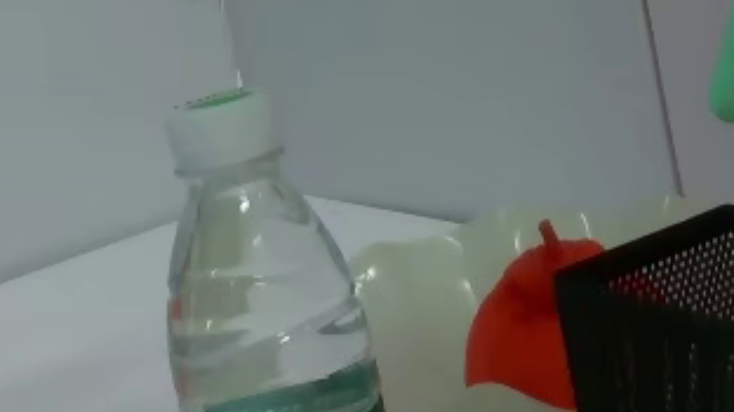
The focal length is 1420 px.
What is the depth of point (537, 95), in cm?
78.1
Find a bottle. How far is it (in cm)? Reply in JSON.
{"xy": [274, 370], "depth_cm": 40.4}
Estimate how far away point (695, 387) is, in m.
0.368
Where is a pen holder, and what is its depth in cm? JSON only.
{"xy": [723, 335], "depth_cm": 35.3}
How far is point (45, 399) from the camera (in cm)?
72.0
